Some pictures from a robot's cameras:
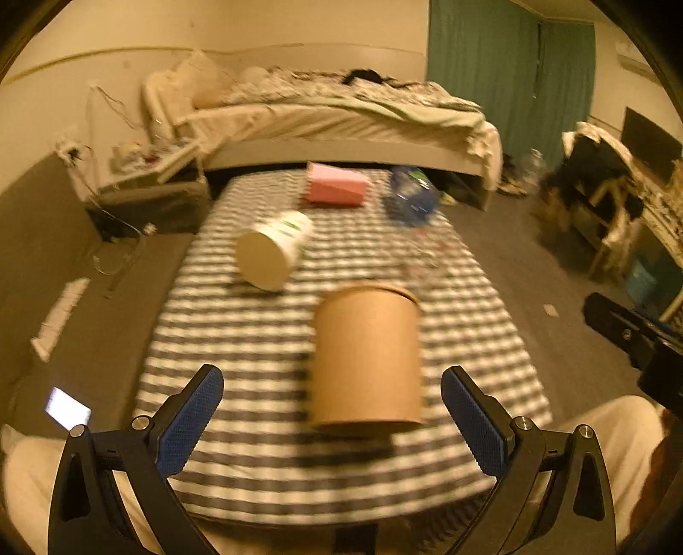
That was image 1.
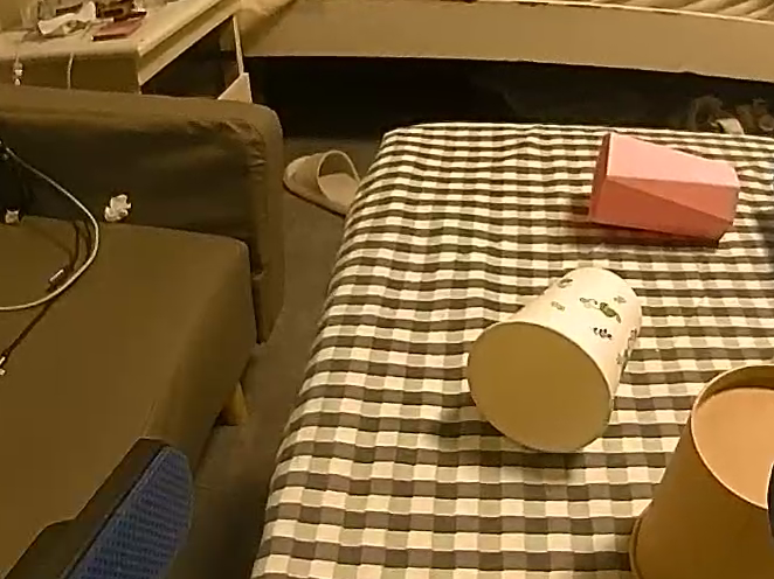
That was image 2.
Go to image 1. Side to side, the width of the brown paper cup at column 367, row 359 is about 6.9 centimetres.
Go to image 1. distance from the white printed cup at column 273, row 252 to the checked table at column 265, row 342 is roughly 8.4 centimetres
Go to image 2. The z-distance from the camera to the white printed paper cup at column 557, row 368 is 31.1 centimetres.
